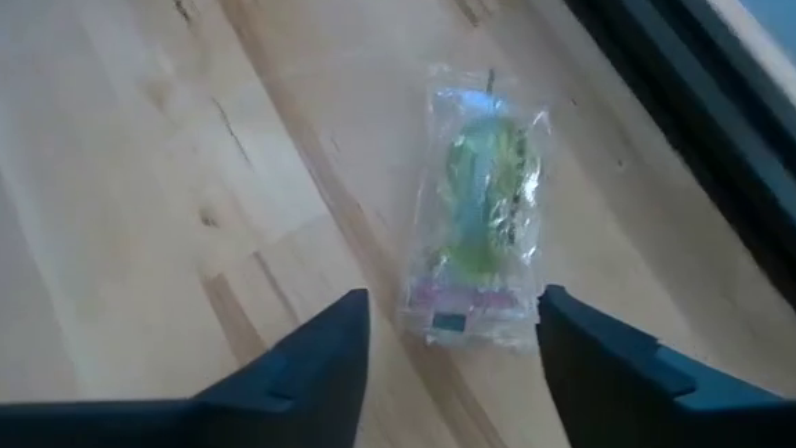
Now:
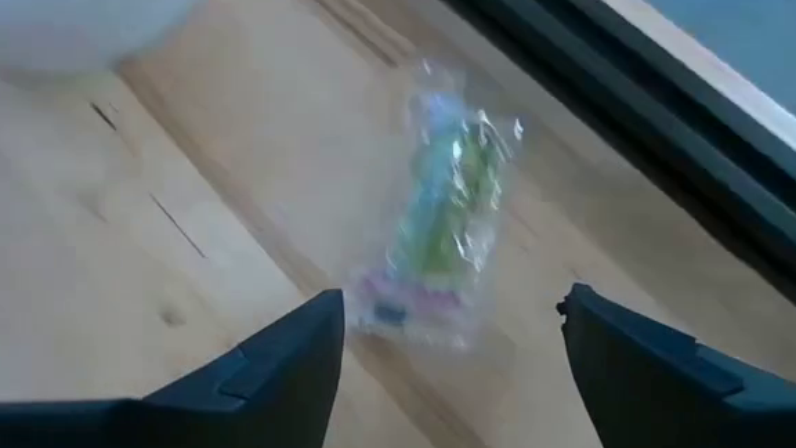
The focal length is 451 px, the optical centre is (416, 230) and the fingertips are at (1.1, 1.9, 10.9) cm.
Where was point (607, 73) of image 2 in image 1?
[692, 76]
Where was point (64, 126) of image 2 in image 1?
[143, 13]
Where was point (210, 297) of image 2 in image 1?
[248, 207]
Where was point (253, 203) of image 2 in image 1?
[311, 130]
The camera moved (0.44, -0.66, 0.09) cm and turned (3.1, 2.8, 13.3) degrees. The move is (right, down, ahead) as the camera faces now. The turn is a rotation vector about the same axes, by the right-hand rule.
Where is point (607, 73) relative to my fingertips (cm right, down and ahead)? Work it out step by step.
Match in image 1: (692, 76)
Lens distortion: small, but the parallax is too slight for a reliable depth
Depth ~ 12.3 cm
Right of the camera = (x - centre x) * depth / focal length = (607 - 416) * 12.3 / 451 = 5.2 cm
Down from the camera = (y - centre y) * depth / focal length = (73 - 230) * 12.3 / 451 = -4.3 cm
From the fingertips = (right, down, depth) - fingertips = (5.2, -4.3, 12.3) - (1.1, 1.9, 10.9) = (4.1, -6.2, 1.4) cm
If I closed now, would that point be between the fingertips? no
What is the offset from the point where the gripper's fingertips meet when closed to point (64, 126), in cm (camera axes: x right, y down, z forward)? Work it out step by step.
Match in image 1: (143, 13)
Lens distortion: small
Corrected for the turn = (143, 13) rotated by (-3.1, -2.8, -13.3) degrees = (77, 107)
Parallax in y = 107 - 126 = -19 px
Pixels from centre = 107 - 230 = -123 px
Depth = (focal length * move down - pixels from centre * move ahead) / parallax = (451 * (-0.66) - (-123) * 0.09) / (-19) = (-297.66 - (-11.07)) / (-19) = -286.59 / (-19) = 15.1 cm
Right of the camera ~ -12.0 cm
Down from the camera ~ -3.5 cm
From the fingertips = (right, down, depth) - fingertips = (-12.0, -3.5, 15.1) - (1.1, 1.9, 10.9) = (-13.1, -5.4, 4.2) cm
If I closed now, would that point be between the fingertips? no
